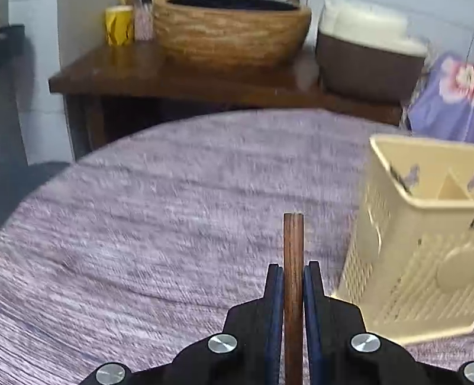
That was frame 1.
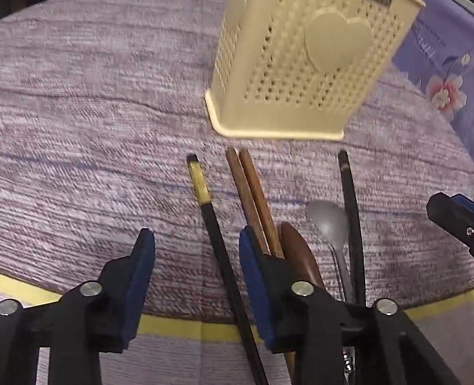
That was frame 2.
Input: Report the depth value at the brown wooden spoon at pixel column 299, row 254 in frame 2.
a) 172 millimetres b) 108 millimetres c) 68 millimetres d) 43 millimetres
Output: a
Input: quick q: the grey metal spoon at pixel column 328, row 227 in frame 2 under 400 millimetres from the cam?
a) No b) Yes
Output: b
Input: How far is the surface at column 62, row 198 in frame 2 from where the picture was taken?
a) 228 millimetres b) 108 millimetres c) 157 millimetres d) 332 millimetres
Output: c
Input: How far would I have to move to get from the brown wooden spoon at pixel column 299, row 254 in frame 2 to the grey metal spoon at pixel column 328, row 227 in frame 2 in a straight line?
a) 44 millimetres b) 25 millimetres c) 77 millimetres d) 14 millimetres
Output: a
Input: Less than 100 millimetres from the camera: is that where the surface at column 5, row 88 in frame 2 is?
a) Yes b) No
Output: b
